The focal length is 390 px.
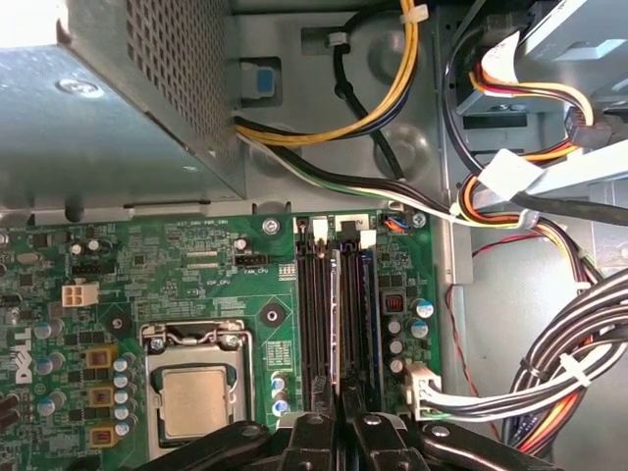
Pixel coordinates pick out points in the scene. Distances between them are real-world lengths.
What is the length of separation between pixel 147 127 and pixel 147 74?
1.1 centimetres

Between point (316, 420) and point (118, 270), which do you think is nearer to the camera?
point (316, 420)

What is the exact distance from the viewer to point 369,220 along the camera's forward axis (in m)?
0.194

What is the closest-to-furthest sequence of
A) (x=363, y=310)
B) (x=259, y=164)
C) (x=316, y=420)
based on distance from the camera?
(x=316, y=420) → (x=363, y=310) → (x=259, y=164)

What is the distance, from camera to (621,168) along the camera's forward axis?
0.306 ft

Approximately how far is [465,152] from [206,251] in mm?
125

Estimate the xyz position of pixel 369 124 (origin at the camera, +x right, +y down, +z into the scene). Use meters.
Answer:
(0.022, -0.046, 0.153)

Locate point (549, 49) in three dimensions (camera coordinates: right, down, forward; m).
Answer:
(0.083, -0.067, 0.135)

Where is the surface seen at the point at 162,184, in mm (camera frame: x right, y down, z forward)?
(-58, -21, 149)

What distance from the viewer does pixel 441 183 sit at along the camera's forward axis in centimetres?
20.5

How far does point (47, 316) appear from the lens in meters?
0.188

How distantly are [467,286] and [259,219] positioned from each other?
115mm

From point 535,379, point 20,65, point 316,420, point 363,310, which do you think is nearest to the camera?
point 20,65

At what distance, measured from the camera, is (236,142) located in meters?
0.183

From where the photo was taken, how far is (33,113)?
0.073m

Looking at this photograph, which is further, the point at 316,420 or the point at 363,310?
the point at 363,310

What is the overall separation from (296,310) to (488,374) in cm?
10.9

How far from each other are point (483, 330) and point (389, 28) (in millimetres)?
169

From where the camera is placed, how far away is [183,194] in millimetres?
174

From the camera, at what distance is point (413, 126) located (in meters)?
0.206

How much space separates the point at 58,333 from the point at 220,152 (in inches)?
4.93

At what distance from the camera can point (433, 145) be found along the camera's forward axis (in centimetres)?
20.6
